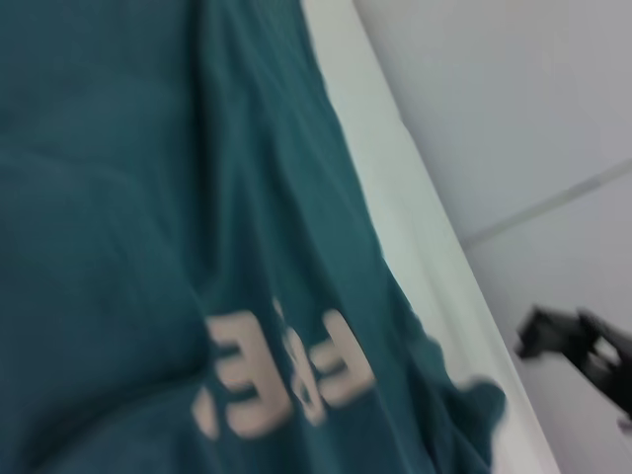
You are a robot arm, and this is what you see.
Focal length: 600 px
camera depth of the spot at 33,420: 17.9 centimeters
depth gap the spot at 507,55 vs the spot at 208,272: 58.7 centimeters
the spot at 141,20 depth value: 35.6 centimeters
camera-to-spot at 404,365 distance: 44.6 centimeters
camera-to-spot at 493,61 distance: 88.5 centimeters
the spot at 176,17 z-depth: 39.3 centimeters
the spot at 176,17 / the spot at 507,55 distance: 62.3 centimeters
